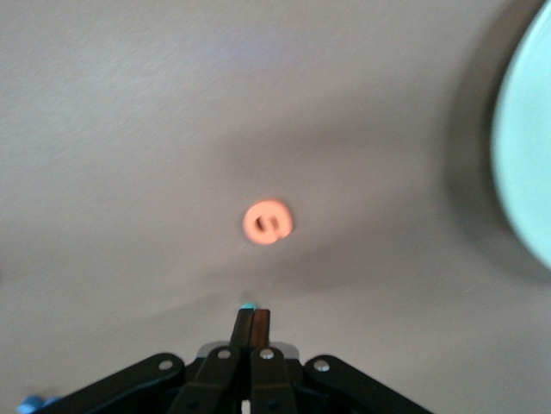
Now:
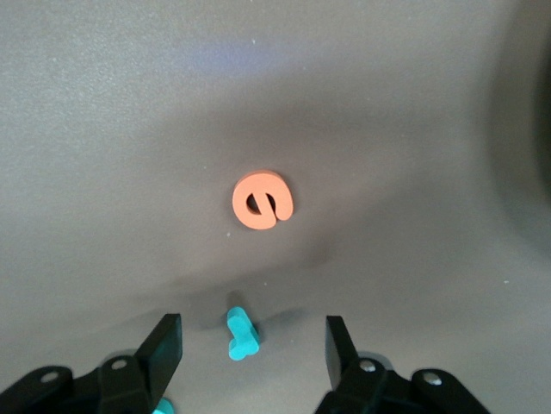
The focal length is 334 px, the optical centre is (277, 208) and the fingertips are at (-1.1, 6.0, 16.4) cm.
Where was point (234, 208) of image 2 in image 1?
[246, 227]
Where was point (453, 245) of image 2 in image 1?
[420, 260]
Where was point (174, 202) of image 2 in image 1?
[201, 221]
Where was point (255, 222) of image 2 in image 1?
[261, 239]
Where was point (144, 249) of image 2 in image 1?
[178, 257]
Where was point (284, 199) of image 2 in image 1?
[284, 221]
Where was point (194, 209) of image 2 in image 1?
[216, 227]
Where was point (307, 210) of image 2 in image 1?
[301, 229]
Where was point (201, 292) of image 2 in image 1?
[221, 291]
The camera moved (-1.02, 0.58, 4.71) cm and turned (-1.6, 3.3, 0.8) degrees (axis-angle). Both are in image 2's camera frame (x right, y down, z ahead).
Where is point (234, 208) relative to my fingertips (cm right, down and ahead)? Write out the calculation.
In image 1: (246, 227)
Lens distortion: small
Corrected for the turn = (246, 227) rotated by (1.6, -3.3, -0.8) degrees = (227, 218)
Shift in y = 218 - 208 = 10 px
Pixels from centre = 218 - 208 = 10 px
Depth = (focal length * move down - pixels from centre * move ahead) / shift = (334 * 0.58 - 10 * 4.71) / 10 = (193.72 - 47.1) / 10 = 146.62 / 10 = 14.7 cm
Right of the camera = (x - centre x) * depth / focal length = (234 - 277) * 14.7 / 334 = -1.9 cm
Down from the camera = (y - centre y) * depth / focal length = (208 - 208) * 14.7 / 334 = 0.0 cm
Offset = (right, down, depth) - fingertips = (-1.9, 0.0, 14.7) - (-1.1, 6.0, 16.4) = (-0.8, -6.0, -1.7) cm
Between the fingers? no
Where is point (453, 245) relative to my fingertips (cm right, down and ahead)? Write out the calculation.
In image 1: (420, 260)
Lens distortion: small
Corrected for the turn = (420, 260) rotated by (1.6, -3.3, -0.8) degrees = (398, 248)
Shift in x = 398 - 453 = -55 px
Pixels from centre = 398 - 277 = 121 px
Depth = (focal length * move right - pixels from centre * move ahead) / shift = (334 * (-1.02) - 121 * 4.71) / (-55) = (-340.68 - 569.91) / (-55) = -910.59 / (-55) = 16.6 cm
Right of the camera = (x - centre x) * depth / focal length = (453 - 277) * 16.6 / 334 = 8.7 cm
Down from the camera = (y - centre y) * depth / focal length = (245 - 208) * 16.6 / 334 = 1.8 cm
Offset = (right, down, depth) - fingertips = (8.7, 1.8, 16.6) - (-1.1, 6.0, 16.4) = (9.8, -4.2, 0.2) cm
Between the fingers? no
